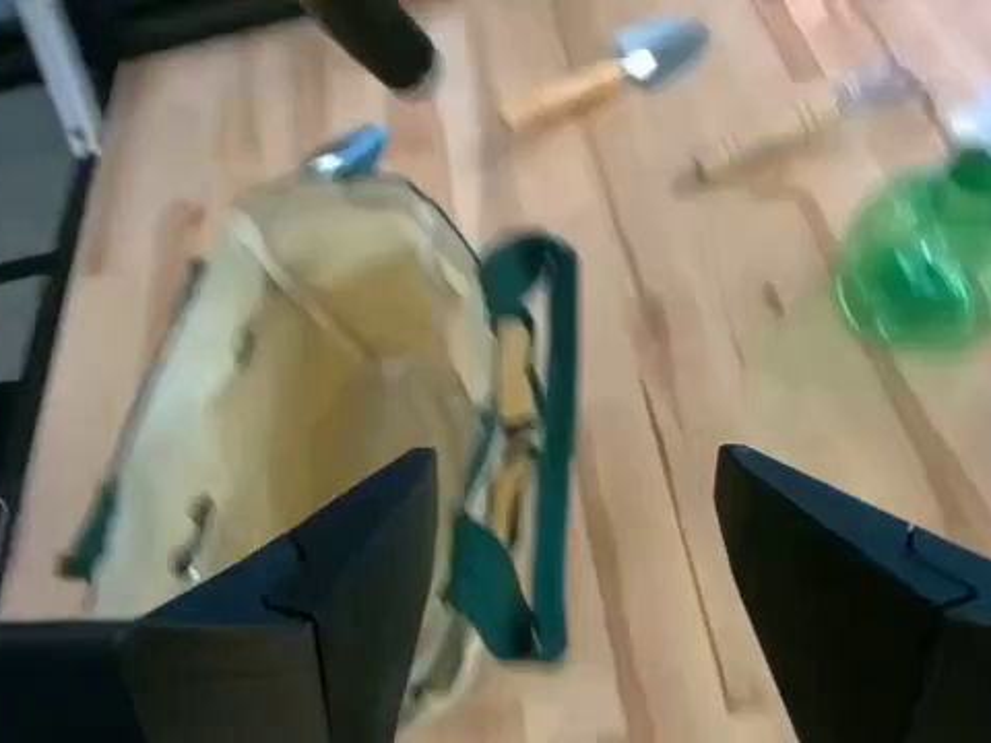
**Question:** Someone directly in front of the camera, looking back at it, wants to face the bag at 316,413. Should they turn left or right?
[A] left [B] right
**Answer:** B

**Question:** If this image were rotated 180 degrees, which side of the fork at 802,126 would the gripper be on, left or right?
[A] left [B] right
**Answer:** B

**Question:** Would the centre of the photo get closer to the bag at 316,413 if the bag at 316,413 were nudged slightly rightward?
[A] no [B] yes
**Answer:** B

